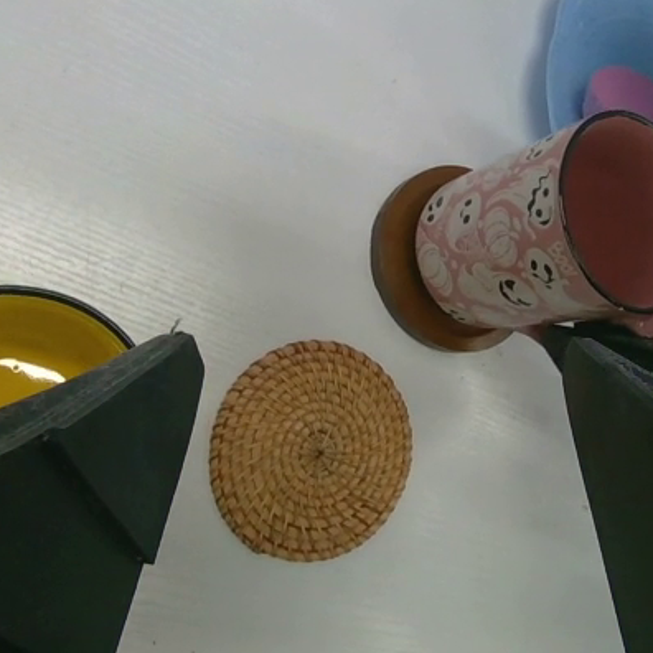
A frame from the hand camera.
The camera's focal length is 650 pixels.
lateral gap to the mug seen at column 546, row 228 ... Right by 0.06 m
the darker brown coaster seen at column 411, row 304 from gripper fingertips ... 0.20 m
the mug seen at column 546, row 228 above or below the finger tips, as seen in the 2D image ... Above
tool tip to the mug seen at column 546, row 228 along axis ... 0.10 m
